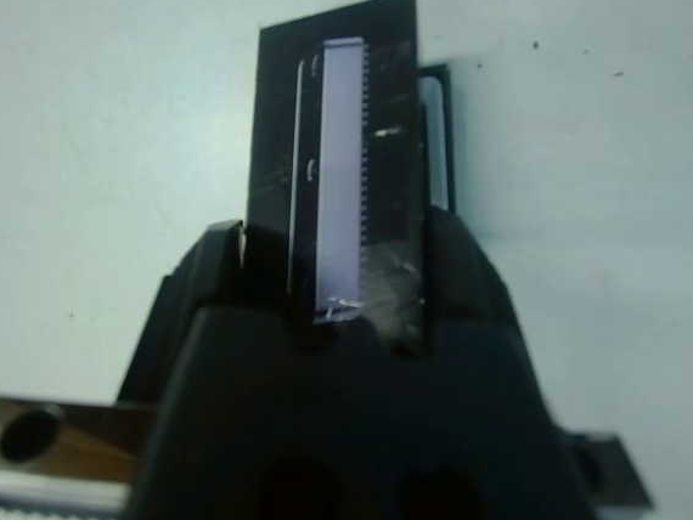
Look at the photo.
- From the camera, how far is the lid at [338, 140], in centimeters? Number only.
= 9.9
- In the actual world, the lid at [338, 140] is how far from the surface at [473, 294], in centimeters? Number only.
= 5.5
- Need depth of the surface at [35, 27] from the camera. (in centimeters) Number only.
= 20.4
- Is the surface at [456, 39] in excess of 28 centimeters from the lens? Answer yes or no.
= No
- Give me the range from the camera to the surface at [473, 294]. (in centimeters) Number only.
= 7.3
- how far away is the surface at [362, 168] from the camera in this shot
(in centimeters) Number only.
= 9.5
